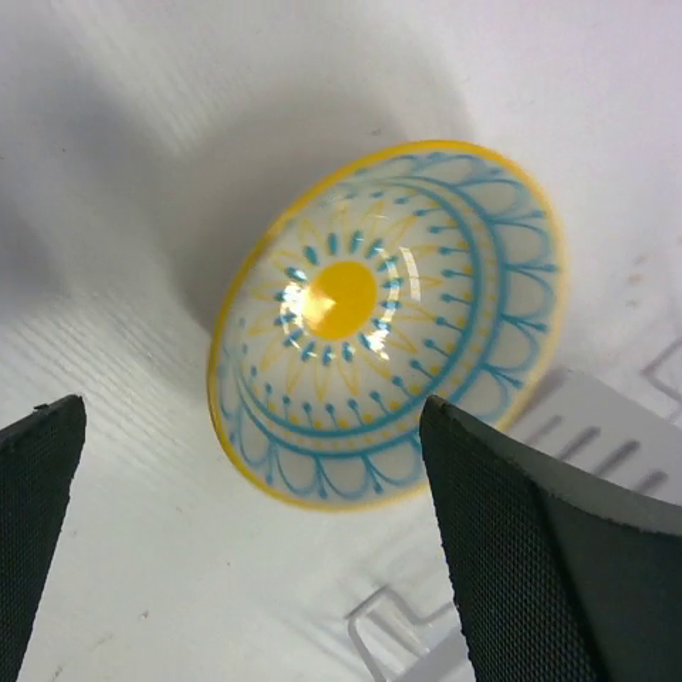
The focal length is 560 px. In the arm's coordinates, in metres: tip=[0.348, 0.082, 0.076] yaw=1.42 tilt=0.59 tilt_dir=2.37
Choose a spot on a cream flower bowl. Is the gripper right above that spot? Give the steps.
Cream flower bowl: pixel (407, 283)
Where the gripper would land: (182, 345)
Offset right in the image ≈ 0.084 m
Offset up in the image ≈ 0.023 m
Image right, in the arm's axes = (cos(yaw), sin(yaw)) = (cos(1.42), sin(1.42)) = (0.150, 0.989)
Image up, in the arm's axes = (-sin(yaw), cos(yaw)) = (-0.989, 0.150)
Move = offset right × image right + offset up × image up = 0.084 × (0.150, 0.989) + 0.023 × (-0.989, 0.150) = (-0.010, 0.087) m
Target = tip + move = (0.348, 0.082) + (-0.010, 0.087) = (0.338, 0.169) m
Length of the move = √((-0.010)² + 0.087²) = 0.088 m
Lined up (within 0.02 m)? 0.088 ≥ 0.02, so no
